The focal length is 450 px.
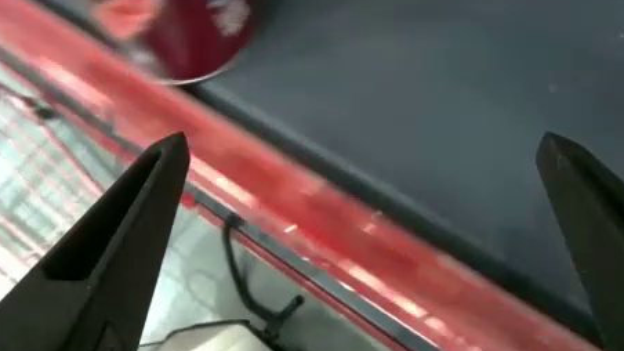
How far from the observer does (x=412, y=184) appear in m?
0.177

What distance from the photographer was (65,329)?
0.222ft

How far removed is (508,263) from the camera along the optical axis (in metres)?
0.163

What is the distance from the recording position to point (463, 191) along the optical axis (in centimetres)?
17.3

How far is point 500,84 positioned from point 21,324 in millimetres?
181

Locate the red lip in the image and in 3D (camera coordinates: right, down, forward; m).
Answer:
(340,232), at (0.012, 0.023, 0.185)

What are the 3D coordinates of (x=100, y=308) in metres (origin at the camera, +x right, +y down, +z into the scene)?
(-0.035, 0.022, 0.076)

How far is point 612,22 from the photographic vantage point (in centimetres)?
19.0

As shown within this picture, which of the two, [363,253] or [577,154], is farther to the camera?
[363,253]

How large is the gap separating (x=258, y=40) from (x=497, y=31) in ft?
0.356

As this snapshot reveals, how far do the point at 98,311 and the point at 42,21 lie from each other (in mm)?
244

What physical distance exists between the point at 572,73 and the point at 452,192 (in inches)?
2.92

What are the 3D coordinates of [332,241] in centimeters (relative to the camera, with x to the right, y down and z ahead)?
(0.8, 2.7, 18.7)

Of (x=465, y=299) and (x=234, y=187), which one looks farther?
(x=234, y=187)

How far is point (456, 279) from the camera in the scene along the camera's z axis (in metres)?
0.166

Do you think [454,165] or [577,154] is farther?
[454,165]

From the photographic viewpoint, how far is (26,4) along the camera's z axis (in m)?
0.264

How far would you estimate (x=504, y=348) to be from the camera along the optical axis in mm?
162
